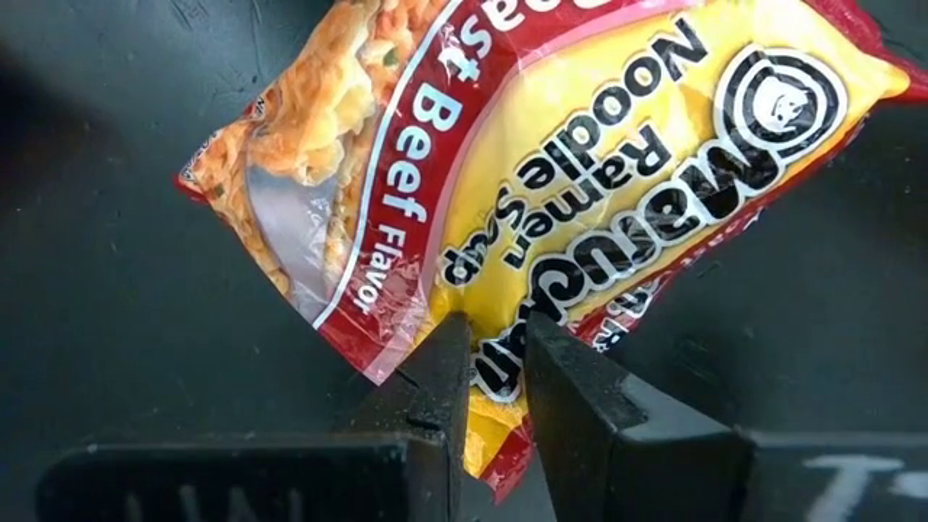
In the tool frame, the up-or-down offset from the tool line to the gripped packet at <500, 154> is 4.3cm up.
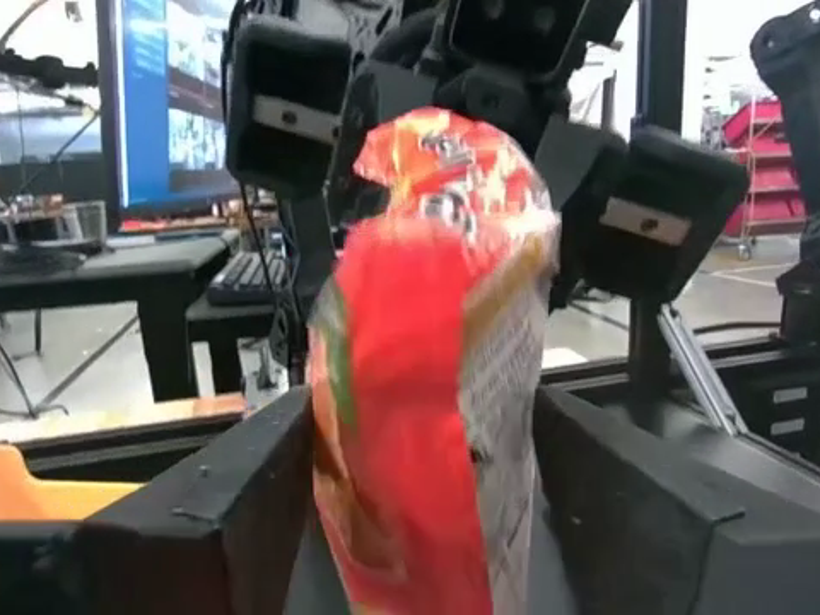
In the tool frame, the up-or-down offset from the tool line to the red-maroon Maruchan packet at <429, 313> is 2.9cm up.
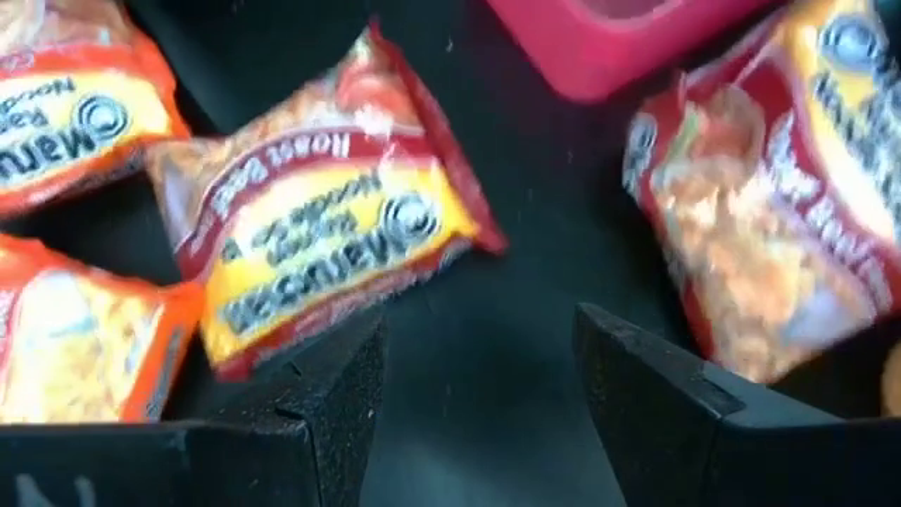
In the tool frame, the up-or-down offset from the tool line to the red-maroon Maruchan packet at <762, 175> is 2.4cm up.
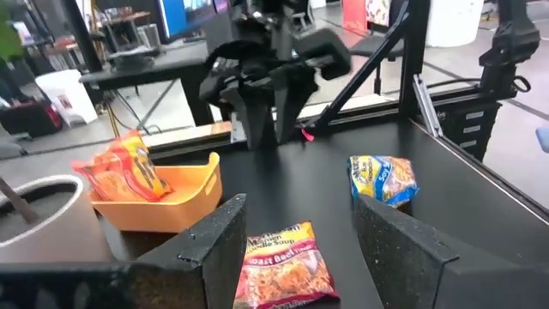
In the tool frame, the up-or-down offset from the tool line to the red-maroon Maruchan packet at <286, 279> is 19.1cm down.
